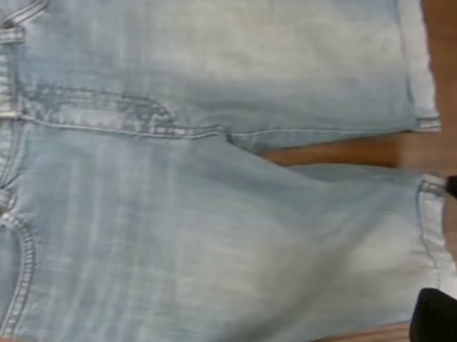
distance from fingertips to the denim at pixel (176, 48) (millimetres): 381
